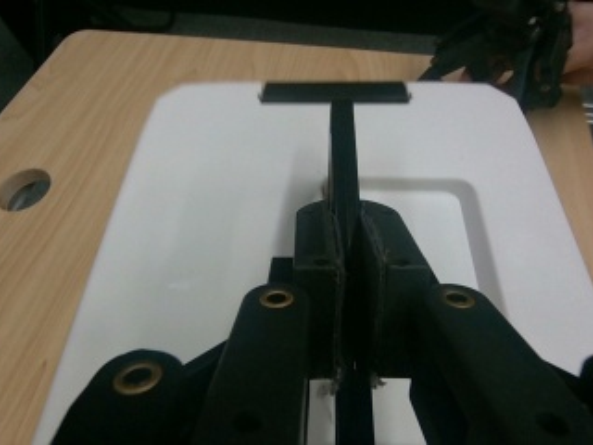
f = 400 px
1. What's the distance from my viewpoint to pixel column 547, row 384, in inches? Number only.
2.0
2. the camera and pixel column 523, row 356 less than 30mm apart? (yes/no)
no
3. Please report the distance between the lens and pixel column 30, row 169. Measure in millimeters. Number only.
389
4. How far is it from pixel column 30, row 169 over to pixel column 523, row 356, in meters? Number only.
0.446
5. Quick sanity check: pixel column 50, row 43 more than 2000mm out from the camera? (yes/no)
no
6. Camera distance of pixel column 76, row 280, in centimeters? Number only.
32.0
